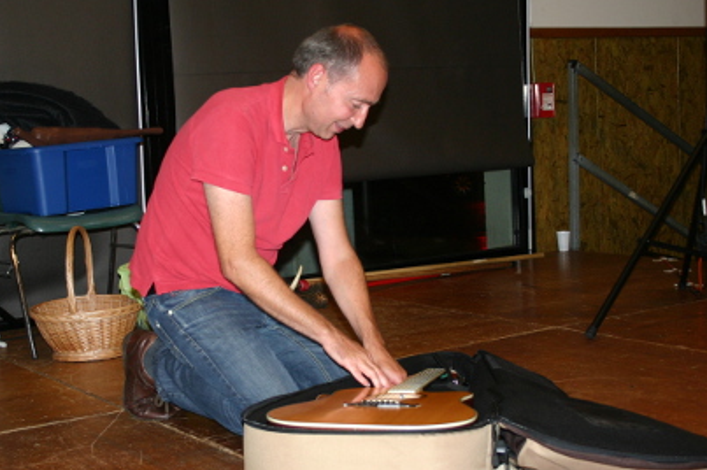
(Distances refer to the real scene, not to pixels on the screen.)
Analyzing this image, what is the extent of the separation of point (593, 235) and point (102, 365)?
3700mm

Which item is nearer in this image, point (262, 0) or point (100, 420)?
point (100, 420)

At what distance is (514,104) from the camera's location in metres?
5.86

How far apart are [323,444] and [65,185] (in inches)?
88.4

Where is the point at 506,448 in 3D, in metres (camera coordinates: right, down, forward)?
(0.32, 0.44, 2.24)

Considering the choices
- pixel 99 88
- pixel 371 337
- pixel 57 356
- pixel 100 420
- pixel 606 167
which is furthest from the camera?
pixel 606 167

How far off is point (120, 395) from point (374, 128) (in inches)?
93.3

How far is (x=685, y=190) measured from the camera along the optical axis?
23.4 feet

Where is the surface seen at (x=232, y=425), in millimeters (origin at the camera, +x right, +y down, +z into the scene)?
(-303, 477, 2688)

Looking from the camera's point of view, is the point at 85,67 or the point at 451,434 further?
the point at 85,67

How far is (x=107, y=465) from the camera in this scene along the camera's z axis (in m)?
2.60

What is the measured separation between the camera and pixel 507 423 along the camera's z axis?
214 centimetres

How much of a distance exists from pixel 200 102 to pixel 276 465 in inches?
117

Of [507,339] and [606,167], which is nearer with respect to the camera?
[507,339]

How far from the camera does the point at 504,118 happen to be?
581 centimetres

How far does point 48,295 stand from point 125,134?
967 mm

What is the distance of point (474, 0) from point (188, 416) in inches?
132

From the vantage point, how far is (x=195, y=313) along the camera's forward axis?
272 centimetres

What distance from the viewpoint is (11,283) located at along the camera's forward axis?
455 centimetres

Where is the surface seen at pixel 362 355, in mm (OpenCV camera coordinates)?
(18, 256, 2298)

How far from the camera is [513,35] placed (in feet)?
19.3

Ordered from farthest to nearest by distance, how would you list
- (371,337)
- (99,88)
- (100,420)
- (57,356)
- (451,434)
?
1. (99,88)
2. (57,356)
3. (100,420)
4. (371,337)
5. (451,434)

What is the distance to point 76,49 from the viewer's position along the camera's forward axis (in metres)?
4.57
